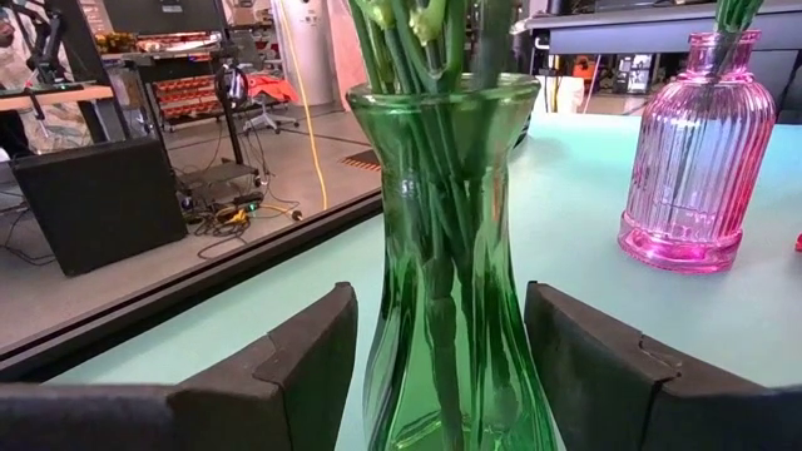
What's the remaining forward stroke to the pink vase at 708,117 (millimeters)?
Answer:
120 mm
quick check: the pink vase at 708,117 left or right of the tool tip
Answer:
right
